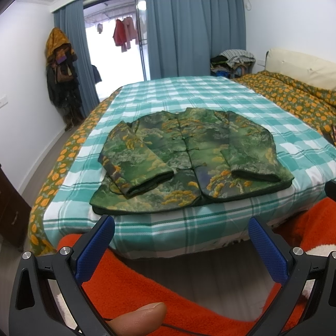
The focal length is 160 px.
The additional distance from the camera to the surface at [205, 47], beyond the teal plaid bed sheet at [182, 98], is 0.952 meters.
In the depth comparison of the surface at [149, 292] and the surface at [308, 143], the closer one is the surface at [149, 292].
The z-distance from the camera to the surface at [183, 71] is 2.317 meters.
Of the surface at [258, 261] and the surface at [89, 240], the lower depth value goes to the surface at [89, 240].
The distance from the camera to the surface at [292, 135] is 0.600 meters.
